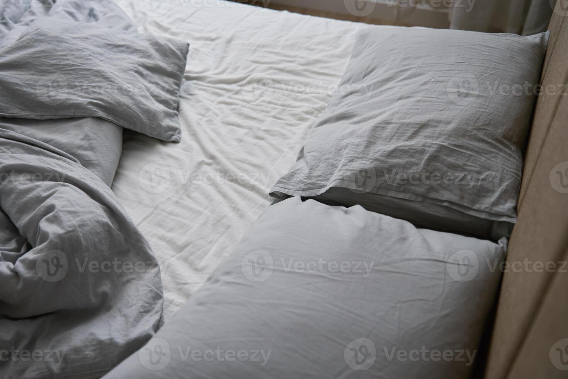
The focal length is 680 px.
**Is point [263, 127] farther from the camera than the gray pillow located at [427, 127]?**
yes

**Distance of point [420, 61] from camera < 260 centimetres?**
yes

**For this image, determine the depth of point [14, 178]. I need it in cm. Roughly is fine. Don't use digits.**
one hundred thirty-five centimetres

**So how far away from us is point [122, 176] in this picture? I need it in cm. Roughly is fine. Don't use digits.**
one hundred fifty-seven centimetres

